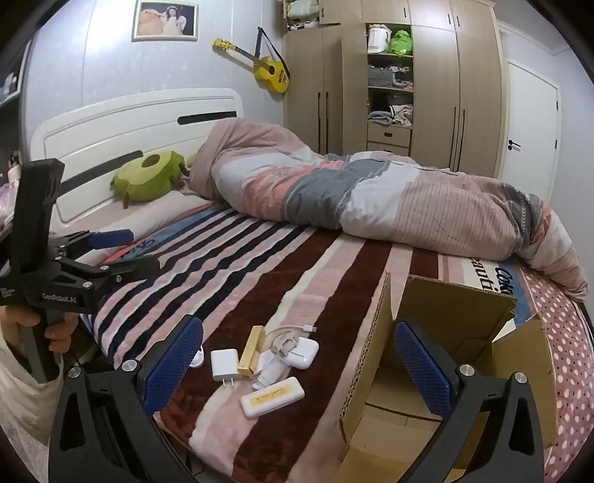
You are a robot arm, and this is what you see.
[request] Measure the straight-line distance from the surface at column 328, row 391 to the surface at column 397, row 138.
[reply] 209.7 centimeters
[request] Please report the distance between the lens and the surface at column 326, row 140.
[reply] 206.7 centimeters
[request] I need the depth offset of the surface at column 397, row 138 relative to the surface at column 328, row 391, please.
[reply] 146.1 centimeters
[request] What's the camera's distance to the surface at column 417, row 260?
[reply] 52.7 centimeters
[request] Give the depth of the surface at column 475, row 353 relative to the camera.
[reply] 19.4 centimeters
[request] Which is further off, the surface at column 177, row 252 or the surface at column 348, row 339?
[reply] the surface at column 177, row 252
[request] what's the real distance the surface at column 417, row 260 to the surface at column 475, row 353
[reply] 36.1 centimeters
